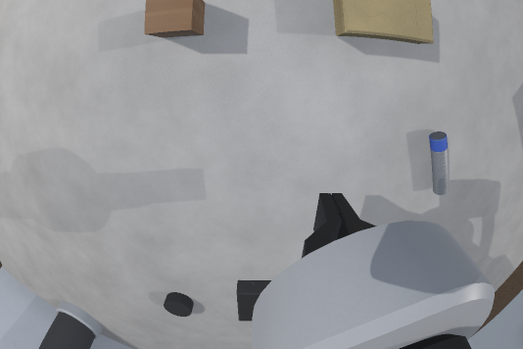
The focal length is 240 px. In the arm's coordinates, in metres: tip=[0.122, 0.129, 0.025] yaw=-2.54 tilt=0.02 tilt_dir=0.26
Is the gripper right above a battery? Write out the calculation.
Battery: at (439, 161)
Where the gripper would land: (312, 175)
Gap right in the image ≈ 0.096 m
Gap up in the image ≈ 0.019 m
Image right, in the arm's axes = (cos(yaw), sin(yaw)) = (cos(-2.54), sin(-2.54)) = (-0.824, -0.566)
Image up, in the arm's axes = (-sin(yaw), cos(yaw)) = (0.566, -0.824)
Move = gap right × image right + gap up × image up = 0.096 × (-0.824, -0.566) + 0.019 × (0.566, -0.824) = (-0.068, -0.070) m
Goal = tip + move = (0.122, 0.129) + (-0.068, -0.070) = (0.054, 0.059) m
Distance to move = √((-0.068)² + (-0.070)²) = 0.098 m
Lined up (within 0.02 m)? 0.098 ≥ 0.02, so no
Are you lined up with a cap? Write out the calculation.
Cap: at (178, 304)
Where the gripper would land: (312, 175)
Gap right in the image ≈ -0.118 m
Gap up in the image ≈ -0.147 m
Image right, in the arm's axes = (cos(yaw), sin(yaw)) = (cos(-2.54), sin(-2.54)) = (-0.824, -0.566)
Image up, in the arm's axes = (-sin(yaw), cos(yaw)) = (0.566, -0.824)
Move = gap right × image right + gap up × image up = -0.118 × (-0.824, -0.566) + (-0.147) × (0.566, -0.824) = (0.014, 0.188) m
Goal = tip + move = (0.122, 0.129) + (0.014, 0.188) = (0.136, 0.317) m
Distance to move = √(0.014² + 0.188²) = 0.189 m
Lined up (within 0.02 m)? 0.189 ≥ 0.02, so no
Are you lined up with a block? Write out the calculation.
Block: at (384, 17)
Where the gripper would land: (312, 175)
Gap right in the image ≈ 0.030 m
Gap up in the image ≈ 0.106 m
Image right, in the arm's axes = (cos(yaw), sin(yaw)) = (cos(-2.54), sin(-2.54)) = (-0.824, -0.566)
Image up, in the arm's axes = (-sin(yaw), cos(yaw)) = (0.566, -0.824)
Move = gap right × image right + gap up × image up = 0.030 × (-0.824, -0.566) + 0.106 × (0.566, -0.824) = (0.035, -0.104) m
Goal = tip + move = (0.122, 0.129) + (0.035, -0.104) = (0.157, 0.025) m
Distance to move = √(0.035² + (-0.104)²) = 0.110 m
Lined up (within 0.02 m)? 0.110 ≥ 0.02, so no
